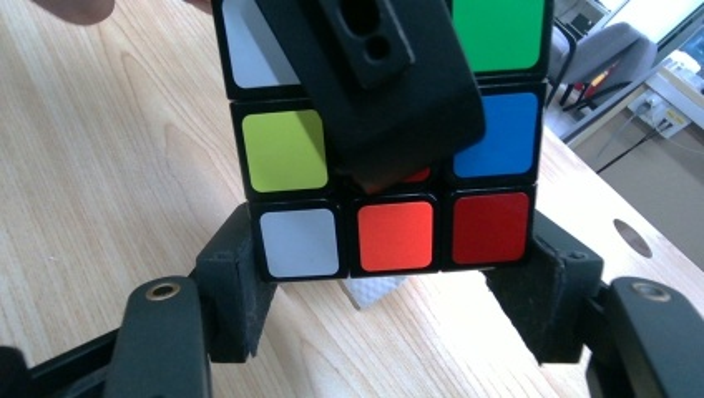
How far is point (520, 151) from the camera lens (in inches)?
2.59

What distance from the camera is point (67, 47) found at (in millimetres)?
187

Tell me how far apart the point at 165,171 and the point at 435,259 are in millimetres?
142

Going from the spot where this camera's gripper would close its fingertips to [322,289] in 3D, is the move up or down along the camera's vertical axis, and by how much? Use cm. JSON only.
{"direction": "down", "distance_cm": 3.6}

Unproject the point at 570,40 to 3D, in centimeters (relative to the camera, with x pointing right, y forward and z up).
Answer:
(173.9, 283.7, 125.5)

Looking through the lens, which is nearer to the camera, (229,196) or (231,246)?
(231,246)

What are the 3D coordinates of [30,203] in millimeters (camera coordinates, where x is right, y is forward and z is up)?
(-118, 132, -2)

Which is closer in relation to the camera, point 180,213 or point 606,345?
point 606,345

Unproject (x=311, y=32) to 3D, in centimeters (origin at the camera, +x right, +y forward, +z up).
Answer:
(-0.6, 5.4, 2.5)

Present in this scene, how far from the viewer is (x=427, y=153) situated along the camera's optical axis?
6.1 cm

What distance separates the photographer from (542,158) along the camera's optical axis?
0.408 meters

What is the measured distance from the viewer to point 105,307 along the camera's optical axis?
0.402 feet

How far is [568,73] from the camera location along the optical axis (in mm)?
3027

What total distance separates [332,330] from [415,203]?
106 mm

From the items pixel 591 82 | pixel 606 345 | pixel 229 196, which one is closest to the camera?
pixel 606 345

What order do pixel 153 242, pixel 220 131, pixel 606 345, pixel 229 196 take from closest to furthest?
pixel 606 345, pixel 153 242, pixel 229 196, pixel 220 131

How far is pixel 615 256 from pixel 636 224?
120 millimetres

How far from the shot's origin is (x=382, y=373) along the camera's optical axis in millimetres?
155

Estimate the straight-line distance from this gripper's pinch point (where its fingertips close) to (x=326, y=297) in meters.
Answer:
0.069

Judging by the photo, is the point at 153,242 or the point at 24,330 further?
the point at 153,242

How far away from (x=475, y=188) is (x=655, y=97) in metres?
1.593

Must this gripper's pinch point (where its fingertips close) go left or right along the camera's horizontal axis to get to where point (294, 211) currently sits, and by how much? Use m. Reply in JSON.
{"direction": "left", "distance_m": 0.020}

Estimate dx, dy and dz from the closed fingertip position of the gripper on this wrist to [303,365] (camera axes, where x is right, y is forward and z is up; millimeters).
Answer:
(-28, 29, -59)

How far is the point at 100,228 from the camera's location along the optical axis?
13.8 cm

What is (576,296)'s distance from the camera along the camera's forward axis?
68 mm

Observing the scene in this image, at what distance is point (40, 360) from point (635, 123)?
65.19 inches

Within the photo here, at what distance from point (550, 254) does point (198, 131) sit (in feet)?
0.585
